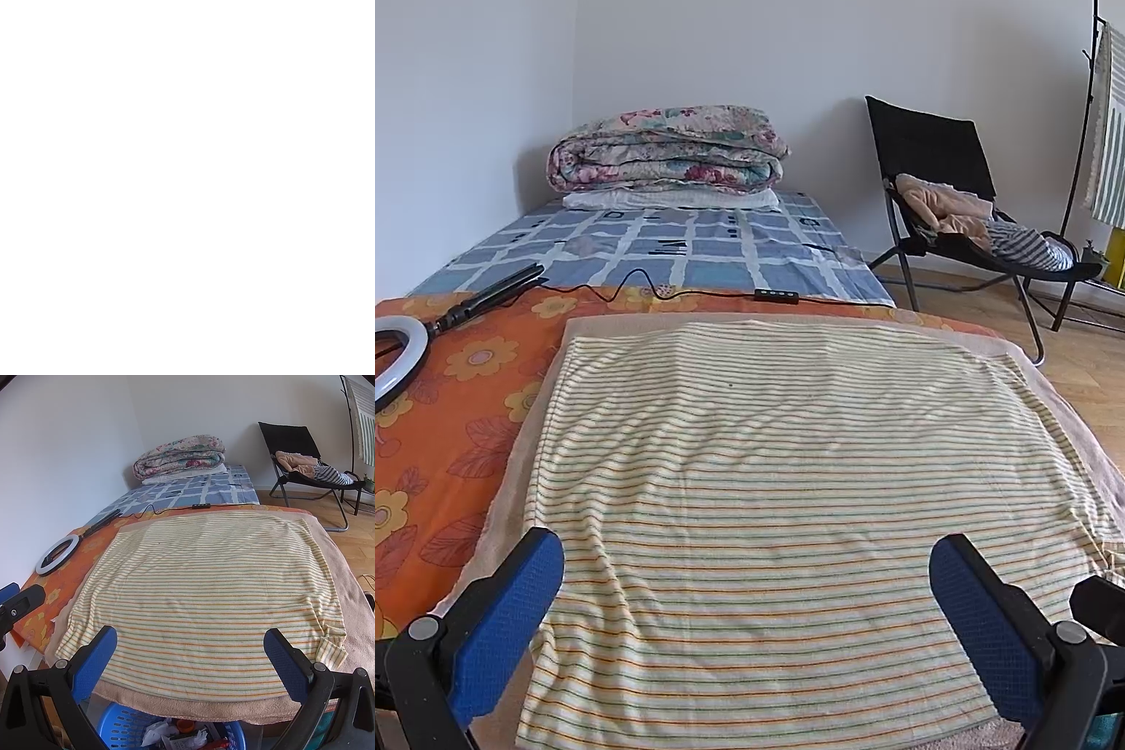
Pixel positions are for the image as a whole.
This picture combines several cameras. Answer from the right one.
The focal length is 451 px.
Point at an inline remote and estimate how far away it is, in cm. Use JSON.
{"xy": [775, 295], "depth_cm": 65.1}
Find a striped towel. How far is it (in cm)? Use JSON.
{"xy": [798, 502], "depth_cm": 33.5}
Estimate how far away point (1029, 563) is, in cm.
29.2
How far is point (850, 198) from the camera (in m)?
1.68
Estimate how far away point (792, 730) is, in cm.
20.1
